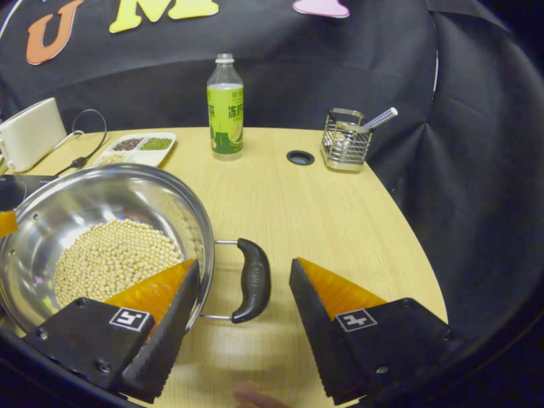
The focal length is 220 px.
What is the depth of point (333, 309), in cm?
7.7
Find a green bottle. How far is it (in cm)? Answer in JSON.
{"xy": [225, 103], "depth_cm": 33.1}
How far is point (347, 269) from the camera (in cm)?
20.8
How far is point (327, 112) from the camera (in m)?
0.62
